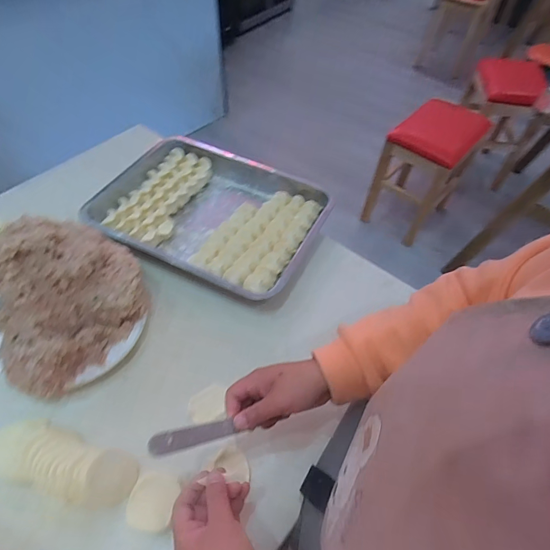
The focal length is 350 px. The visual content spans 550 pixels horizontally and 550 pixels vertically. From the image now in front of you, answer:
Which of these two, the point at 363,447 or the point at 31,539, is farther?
the point at 31,539

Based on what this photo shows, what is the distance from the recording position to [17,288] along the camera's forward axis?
436 millimetres

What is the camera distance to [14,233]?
45.2cm

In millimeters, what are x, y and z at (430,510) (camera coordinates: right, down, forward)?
(82, 124, 172)

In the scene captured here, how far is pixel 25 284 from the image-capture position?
438mm

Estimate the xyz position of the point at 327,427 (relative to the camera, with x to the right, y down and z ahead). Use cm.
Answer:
(7.2, 20.7, 45.5)

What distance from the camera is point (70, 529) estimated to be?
369mm

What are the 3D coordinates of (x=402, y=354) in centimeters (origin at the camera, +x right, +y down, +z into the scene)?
(13.3, 8.4, 35.9)

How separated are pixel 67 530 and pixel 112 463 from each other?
0.271ft

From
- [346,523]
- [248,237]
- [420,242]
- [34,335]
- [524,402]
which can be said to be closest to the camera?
[524,402]

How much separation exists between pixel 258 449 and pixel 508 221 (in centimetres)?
126.0

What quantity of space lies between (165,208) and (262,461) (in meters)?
0.48

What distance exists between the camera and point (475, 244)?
1392 mm

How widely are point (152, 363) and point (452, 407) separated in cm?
43.0

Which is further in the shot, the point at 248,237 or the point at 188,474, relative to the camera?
the point at 248,237

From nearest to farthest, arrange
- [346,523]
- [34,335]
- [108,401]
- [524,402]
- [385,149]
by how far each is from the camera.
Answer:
1. [524,402]
2. [346,523]
3. [34,335]
4. [108,401]
5. [385,149]

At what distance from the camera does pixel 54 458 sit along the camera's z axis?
384mm

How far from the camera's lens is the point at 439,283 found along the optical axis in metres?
0.39

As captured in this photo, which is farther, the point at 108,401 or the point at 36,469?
the point at 108,401

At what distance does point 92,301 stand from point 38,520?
272 millimetres

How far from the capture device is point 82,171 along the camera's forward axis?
81.9 cm

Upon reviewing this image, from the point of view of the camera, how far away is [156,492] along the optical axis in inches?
15.53

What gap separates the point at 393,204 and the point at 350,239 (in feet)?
0.81
